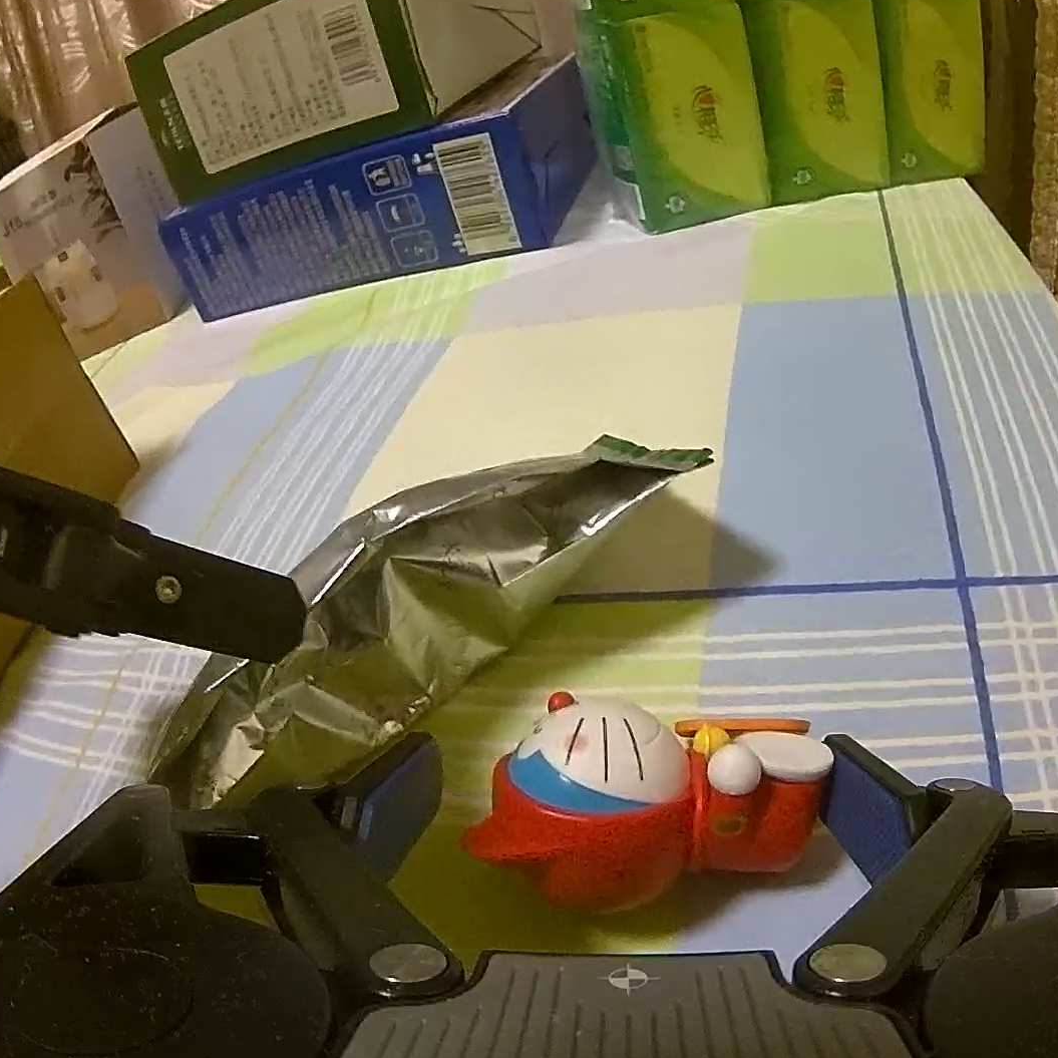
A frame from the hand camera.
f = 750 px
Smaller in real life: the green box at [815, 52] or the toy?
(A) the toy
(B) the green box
(A)
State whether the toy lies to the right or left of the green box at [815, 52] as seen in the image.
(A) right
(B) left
(B)
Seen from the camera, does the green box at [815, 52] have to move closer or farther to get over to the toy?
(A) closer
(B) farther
(A)
